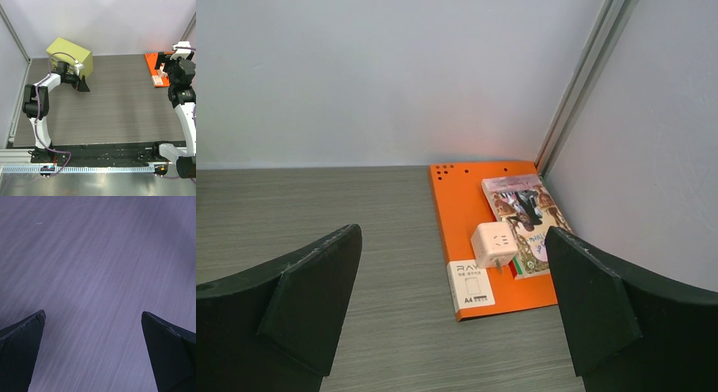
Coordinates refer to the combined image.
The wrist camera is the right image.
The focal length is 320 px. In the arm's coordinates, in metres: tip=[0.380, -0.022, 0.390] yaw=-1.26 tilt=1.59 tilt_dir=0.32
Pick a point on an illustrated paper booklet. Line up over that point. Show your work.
Illustrated paper booklet: at (526, 221)
Where the gripper would land: (427, 389)
Error right in the image ≈ 0.160 m
Error up in the image ≈ 0.262 m
Image right, in the arm's axes = (cos(yaw), sin(yaw)) = (cos(-1.26), sin(-1.26)) = (0.306, -0.952)
Image up, in the arm's axes = (-sin(yaw), cos(yaw)) = (0.952, 0.306)
Move = error right × image right + error up × image up = 0.160 × (0.306, -0.952) + 0.262 × (0.952, 0.306) = (0.298, -0.072) m
Goal = tip + move = (0.380, -0.022) + (0.298, -0.072) = (0.678, -0.094) m
Length of the move = √(0.298² + (-0.072)²) = 0.307 m
Lined up already (within 0.02 m)? 0.307 ≥ 0.02, so no
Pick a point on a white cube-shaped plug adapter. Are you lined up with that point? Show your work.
White cube-shaped plug adapter: at (494, 245)
Where the gripper would land: (427, 389)
Error right in the image ≈ 0.089 m
Error up in the image ≈ 0.187 m
Image right, in the arm's axes = (cos(yaw), sin(yaw)) = (cos(-1.26), sin(-1.26)) = (0.306, -0.952)
Image up, in the arm's axes = (-sin(yaw), cos(yaw)) = (0.952, 0.306)
Move = error right × image right + error up × image up = 0.089 × (0.306, -0.952) + 0.187 × (0.952, 0.306) = (0.205, -0.028) m
Goal = tip + move = (0.380, -0.022) + (0.205, -0.028) = (0.585, -0.050) m
Length of the move = √(0.205² + (-0.028)²) = 0.207 m
Lined up (within 0.02 m)? 0.207 ≥ 0.02, so no
